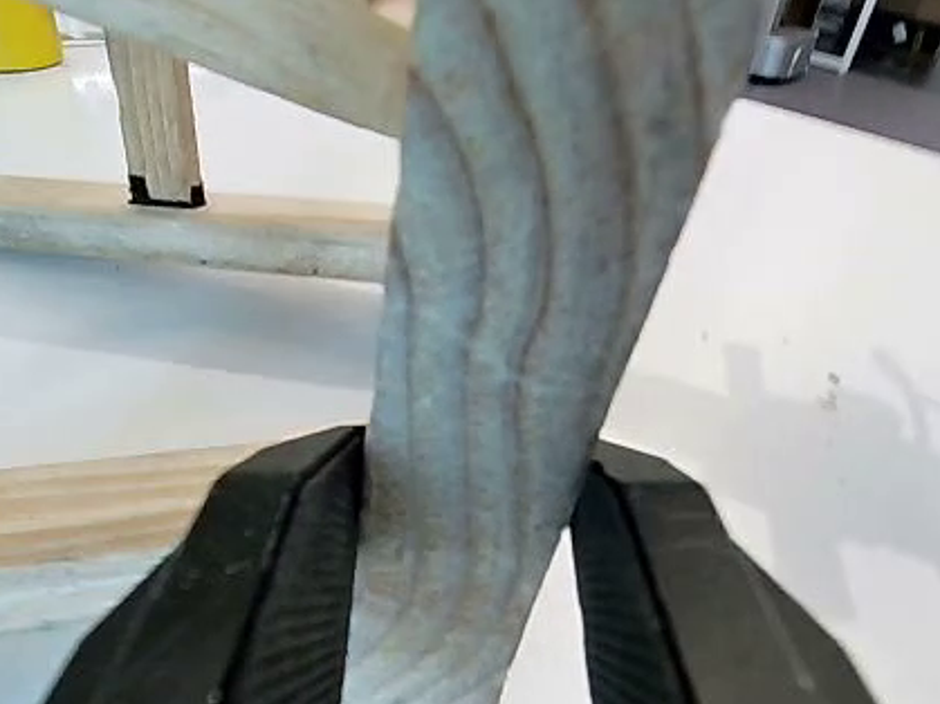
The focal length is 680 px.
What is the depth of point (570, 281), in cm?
7.1
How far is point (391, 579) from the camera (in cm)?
9.5
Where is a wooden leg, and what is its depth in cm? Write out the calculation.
Pixel: (151, 79)
Edge pixels: (121, 124), (192, 113)
Apparent size = √((192 − 121)² + (124 − 113)²) = 72 px
Physical size ≈ 2.9 cm
Distance from the camera = focal length × physical size ÷ apparent size = 680 × 2.9 ÷ 72 = 27.4 cm
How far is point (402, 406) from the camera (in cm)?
8.1
